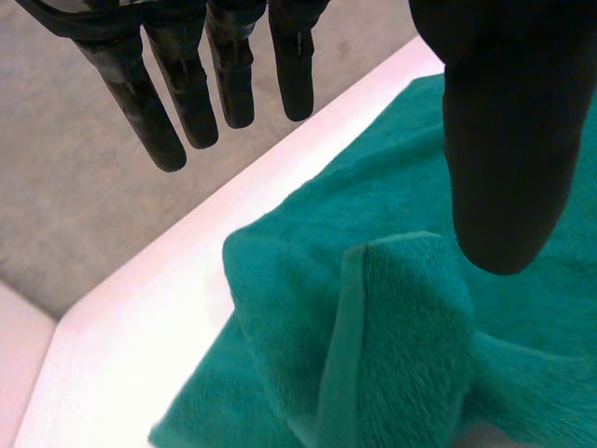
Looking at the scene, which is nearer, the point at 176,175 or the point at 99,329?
the point at 99,329

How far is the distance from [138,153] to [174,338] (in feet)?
1.323

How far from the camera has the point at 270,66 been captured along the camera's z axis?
70.9 cm

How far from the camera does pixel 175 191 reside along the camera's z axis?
0.710 meters

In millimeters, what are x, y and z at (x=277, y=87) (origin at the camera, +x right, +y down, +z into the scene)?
(-43, -278, 725)

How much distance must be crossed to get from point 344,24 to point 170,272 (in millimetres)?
592

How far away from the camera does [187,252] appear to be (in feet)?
1.854

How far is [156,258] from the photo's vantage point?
24.76 inches

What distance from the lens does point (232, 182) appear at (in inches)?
28.24

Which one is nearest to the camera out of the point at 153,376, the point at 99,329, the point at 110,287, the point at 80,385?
the point at 153,376

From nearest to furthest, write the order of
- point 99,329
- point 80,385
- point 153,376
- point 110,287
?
point 153,376, point 80,385, point 99,329, point 110,287

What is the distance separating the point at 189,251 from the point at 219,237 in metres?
0.061

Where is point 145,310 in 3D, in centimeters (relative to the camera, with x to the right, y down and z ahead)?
(-20.6, 11.2, 48.9)

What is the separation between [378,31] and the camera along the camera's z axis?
77.5 centimetres

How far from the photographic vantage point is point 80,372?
46.4 centimetres

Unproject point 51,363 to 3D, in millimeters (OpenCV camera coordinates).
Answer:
(-372, 205, 546)

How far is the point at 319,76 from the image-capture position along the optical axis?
2.472 feet

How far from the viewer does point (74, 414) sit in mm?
398

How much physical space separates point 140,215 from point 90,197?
3.48 inches

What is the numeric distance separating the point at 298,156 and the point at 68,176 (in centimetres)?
40.0

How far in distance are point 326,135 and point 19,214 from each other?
1.778 ft

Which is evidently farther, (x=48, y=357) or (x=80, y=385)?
(x=48, y=357)

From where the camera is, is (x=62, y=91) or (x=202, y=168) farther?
(x=202, y=168)
